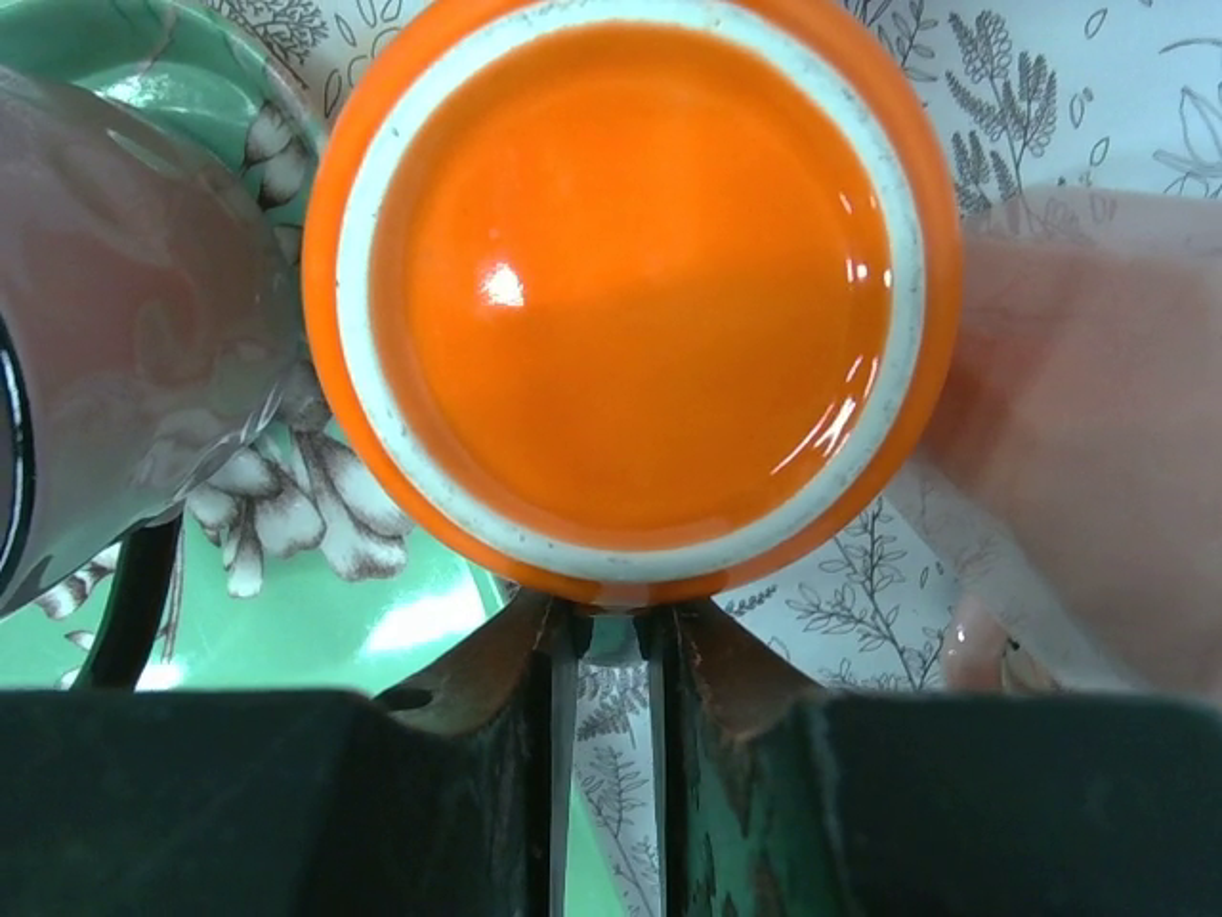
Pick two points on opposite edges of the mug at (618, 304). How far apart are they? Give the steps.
Actual size ~ 7.9 cm
Edge pixels: (306, 304), (957, 304)
Size in the image = 957 - 306 = 651 px
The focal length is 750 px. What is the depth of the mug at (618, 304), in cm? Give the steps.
Depth = focal length * actual size / size in the image = 750 * 7.9 / 651 = 9.1 cm
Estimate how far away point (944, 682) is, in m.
0.20
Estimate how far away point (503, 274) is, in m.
0.09
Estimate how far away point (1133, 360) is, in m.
0.09
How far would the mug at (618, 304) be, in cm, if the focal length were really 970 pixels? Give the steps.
Depth = focal length * actual size / size in the image = 970 * 7.9 / 651 = 11.8 cm
